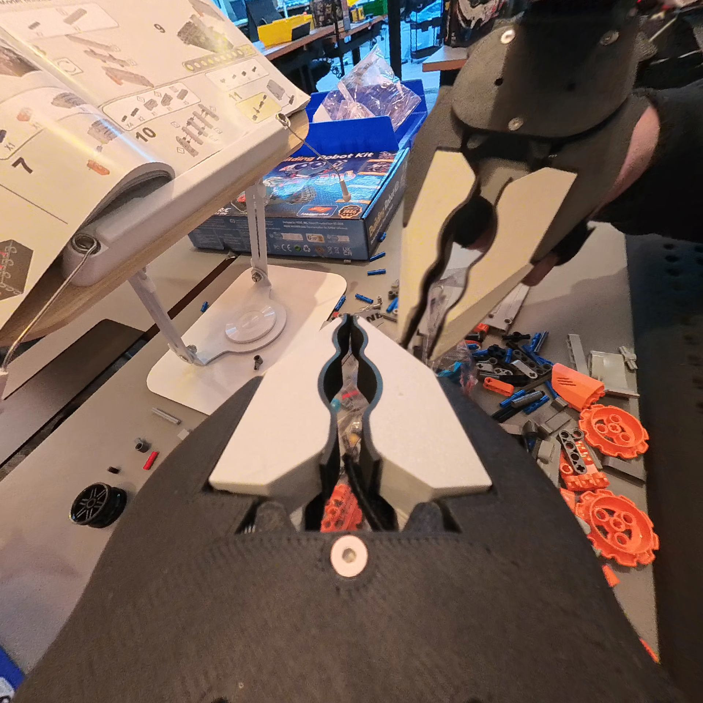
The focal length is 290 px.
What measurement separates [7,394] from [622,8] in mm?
614

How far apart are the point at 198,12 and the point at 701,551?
52.4cm

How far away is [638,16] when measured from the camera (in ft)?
0.400

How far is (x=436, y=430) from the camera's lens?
3.01 inches

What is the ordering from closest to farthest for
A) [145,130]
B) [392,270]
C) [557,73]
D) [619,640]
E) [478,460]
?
[619,640], [478,460], [557,73], [145,130], [392,270]

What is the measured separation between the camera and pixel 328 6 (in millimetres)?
2318

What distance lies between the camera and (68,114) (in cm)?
15.4

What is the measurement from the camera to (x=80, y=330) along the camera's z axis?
418 mm

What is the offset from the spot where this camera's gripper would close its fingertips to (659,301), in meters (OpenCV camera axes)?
(0.278, -0.030, 0.114)

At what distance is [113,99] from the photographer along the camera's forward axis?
19.1 cm

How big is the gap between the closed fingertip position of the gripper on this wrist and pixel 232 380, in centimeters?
20.8

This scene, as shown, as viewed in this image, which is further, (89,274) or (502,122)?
(89,274)

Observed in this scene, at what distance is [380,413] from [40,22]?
316 mm

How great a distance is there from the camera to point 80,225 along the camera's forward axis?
0.148 metres

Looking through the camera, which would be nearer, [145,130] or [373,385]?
[373,385]

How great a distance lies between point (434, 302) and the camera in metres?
0.167

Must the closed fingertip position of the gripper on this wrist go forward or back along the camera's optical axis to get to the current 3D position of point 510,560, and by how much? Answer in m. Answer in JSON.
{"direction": "back", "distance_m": 0.103}

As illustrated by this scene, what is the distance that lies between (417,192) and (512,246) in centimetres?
5.7

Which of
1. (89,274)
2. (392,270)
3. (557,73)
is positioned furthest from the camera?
(392,270)

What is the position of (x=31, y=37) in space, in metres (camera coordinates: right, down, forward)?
(-0.193, -0.189, 0.178)

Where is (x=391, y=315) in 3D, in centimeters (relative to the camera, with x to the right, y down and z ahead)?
(4.5, -4.0, 32.8)

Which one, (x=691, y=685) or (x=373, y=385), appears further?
(x=691, y=685)

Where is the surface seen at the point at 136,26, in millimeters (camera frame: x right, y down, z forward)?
(-159, -240, 218)

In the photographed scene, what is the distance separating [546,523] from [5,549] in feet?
1.293

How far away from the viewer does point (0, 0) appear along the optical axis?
0.176m

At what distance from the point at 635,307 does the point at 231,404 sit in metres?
0.367

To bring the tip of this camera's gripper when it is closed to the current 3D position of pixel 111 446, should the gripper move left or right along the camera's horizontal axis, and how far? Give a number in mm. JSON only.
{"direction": "left", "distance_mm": 234}
